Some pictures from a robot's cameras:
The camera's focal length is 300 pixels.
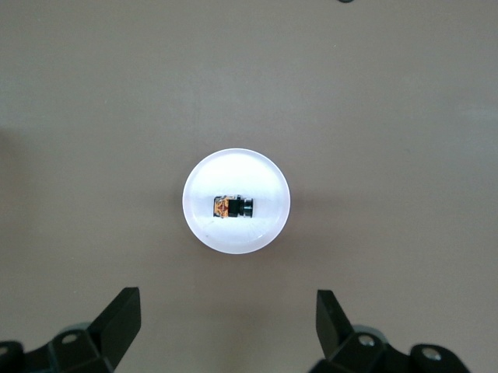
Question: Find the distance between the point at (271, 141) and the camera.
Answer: The depth is 52.3 cm.

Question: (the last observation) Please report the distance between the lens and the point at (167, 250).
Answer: Roughly 54.5 cm.

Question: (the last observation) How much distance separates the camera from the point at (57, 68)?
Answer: The point at (57, 68) sits about 49.7 cm away.

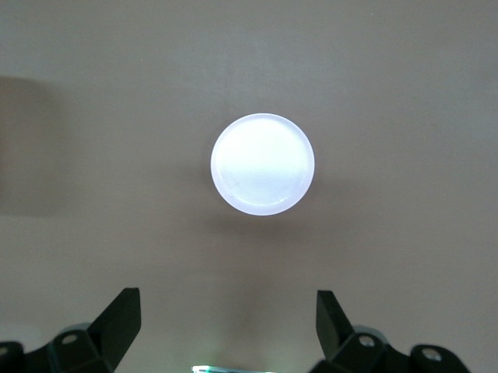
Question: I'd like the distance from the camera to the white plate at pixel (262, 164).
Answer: That's 55.3 cm.

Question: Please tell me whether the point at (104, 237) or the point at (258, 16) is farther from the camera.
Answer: The point at (104, 237), it's more distant.

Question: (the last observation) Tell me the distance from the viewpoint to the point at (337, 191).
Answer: 56.4 cm.

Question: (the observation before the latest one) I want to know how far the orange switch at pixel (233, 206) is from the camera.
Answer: Maybe 50.5 cm.

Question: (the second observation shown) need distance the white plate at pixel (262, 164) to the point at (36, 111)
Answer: Just about 42.4 cm.

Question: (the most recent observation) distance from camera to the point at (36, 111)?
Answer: Approximately 54.3 cm.

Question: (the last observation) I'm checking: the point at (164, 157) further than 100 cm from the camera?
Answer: Nope.

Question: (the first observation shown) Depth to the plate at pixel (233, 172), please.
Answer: That's 52.4 cm.

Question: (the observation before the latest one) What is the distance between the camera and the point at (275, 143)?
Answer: Close to 52.4 cm.

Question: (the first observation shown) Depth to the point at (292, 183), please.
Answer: Its depth is about 53.4 cm.

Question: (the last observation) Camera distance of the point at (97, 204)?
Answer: It's 58.0 cm away.

